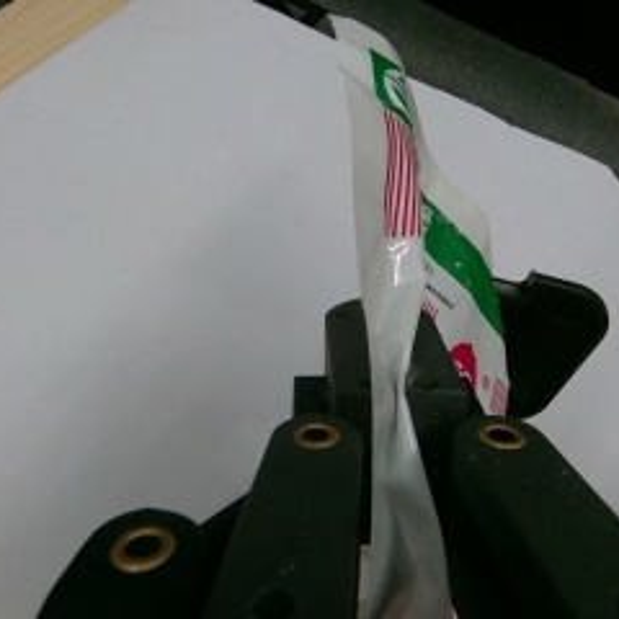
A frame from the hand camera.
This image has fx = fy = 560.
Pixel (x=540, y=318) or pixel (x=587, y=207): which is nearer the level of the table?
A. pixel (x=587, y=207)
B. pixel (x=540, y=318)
A
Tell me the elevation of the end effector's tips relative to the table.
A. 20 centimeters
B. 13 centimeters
A
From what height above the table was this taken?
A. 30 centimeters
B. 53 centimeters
A
